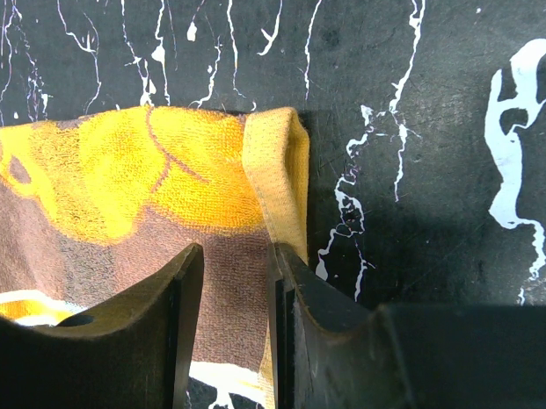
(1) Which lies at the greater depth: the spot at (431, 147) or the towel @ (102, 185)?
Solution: The more distant is the towel @ (102, 185).
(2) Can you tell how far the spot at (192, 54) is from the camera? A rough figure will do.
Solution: Around 16 cm.
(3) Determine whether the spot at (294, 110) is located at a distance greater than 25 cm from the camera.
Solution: no
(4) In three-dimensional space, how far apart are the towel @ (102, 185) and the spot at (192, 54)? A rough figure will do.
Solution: The distance is about 8 cm.
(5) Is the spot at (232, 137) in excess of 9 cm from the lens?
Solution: yes
